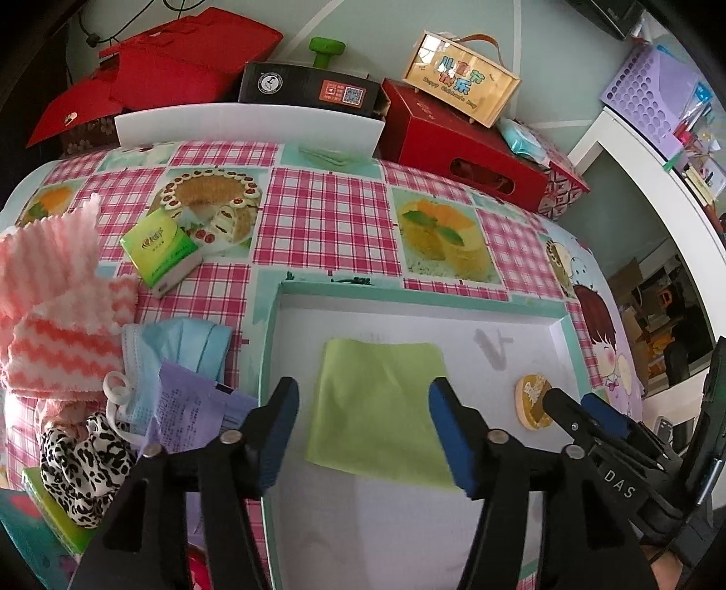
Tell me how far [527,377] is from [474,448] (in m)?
0.164

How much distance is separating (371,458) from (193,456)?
0.352 ft

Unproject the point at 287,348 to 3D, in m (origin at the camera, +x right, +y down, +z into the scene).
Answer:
(-0.047, 0.023, 0.171)

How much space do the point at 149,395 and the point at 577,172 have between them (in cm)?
88.1

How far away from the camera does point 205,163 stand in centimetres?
22.4

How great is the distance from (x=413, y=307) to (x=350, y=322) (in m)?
0.048

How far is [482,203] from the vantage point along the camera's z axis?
0.326 m

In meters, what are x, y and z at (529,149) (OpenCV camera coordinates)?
(0.319, -0.311, 0.393)

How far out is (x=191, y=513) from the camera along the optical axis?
9.3 centimetres

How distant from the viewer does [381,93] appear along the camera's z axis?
286mm

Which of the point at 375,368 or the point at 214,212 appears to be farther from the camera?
the point at 214,212

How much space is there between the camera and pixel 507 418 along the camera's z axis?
192 mm

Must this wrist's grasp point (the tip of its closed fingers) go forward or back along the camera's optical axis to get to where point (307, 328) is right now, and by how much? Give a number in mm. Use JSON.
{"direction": "forward", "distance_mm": 51}

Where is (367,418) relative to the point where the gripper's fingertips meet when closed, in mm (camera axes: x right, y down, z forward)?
(4, 29, 29)

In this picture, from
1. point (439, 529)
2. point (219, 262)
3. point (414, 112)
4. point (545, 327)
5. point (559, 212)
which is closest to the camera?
point (439, 529)

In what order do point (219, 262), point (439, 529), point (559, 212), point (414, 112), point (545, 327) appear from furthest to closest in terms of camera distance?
point (559, 212) > point (414, 112) > point (545, 327) > point (219, 262) > point (439, 529)

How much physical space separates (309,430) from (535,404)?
17.5cm

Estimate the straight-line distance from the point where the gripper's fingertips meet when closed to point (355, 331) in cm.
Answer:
6.4

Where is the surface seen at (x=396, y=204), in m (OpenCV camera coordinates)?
(0.036, -0.109, 0.268)

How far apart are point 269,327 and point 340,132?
285mm

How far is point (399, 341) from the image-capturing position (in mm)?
197

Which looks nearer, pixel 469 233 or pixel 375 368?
pixel 375 368

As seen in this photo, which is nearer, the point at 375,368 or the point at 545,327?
the point at 375,368

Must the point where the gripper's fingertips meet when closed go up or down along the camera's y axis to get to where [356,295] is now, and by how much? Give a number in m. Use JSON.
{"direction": "up", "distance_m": 0.046}

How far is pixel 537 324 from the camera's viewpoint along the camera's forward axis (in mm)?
247

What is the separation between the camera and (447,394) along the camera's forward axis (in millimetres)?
99

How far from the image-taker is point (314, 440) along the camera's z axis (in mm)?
140
